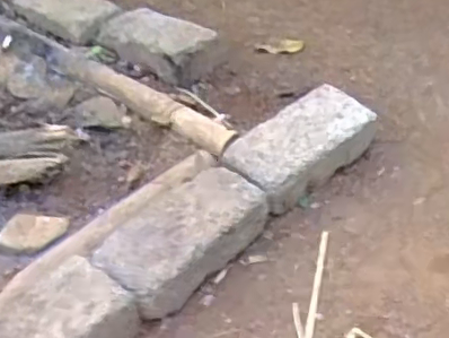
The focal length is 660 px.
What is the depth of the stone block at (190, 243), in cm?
81.6
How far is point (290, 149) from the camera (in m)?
0.901
